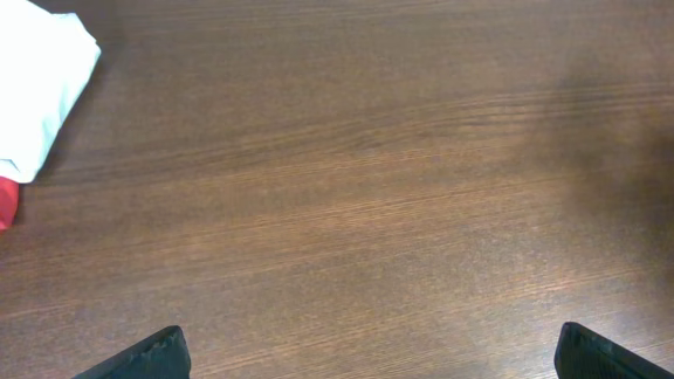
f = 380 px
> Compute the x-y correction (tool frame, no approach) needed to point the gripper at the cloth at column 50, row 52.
11.2 inches to the left and 2.1 inches up should do it.
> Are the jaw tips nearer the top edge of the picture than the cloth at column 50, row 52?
No.
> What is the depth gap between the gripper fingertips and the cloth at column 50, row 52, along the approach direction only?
The cloth at column 50, row 52 is 11.3 inches ahead.
